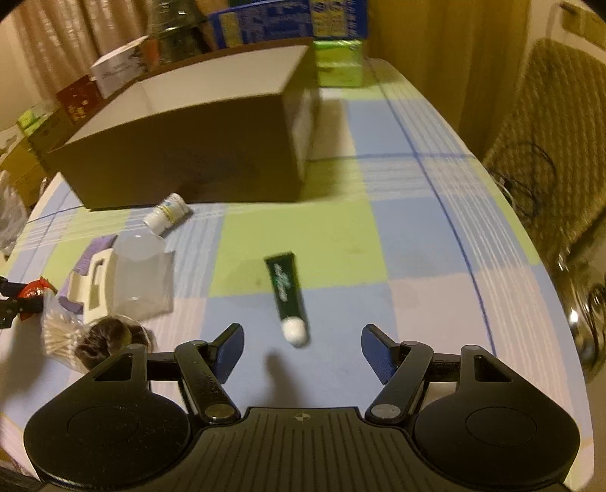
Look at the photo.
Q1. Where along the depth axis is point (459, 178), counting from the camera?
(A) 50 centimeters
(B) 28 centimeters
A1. B

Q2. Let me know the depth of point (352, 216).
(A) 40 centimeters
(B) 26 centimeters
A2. B

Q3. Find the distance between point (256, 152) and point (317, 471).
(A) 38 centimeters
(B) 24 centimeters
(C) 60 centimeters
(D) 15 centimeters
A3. B

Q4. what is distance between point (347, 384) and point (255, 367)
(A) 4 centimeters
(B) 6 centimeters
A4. B

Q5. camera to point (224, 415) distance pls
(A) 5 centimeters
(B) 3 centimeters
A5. A

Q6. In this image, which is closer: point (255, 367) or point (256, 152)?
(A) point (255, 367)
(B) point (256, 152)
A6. A

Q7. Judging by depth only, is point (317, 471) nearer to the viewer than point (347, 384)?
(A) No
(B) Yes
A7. B

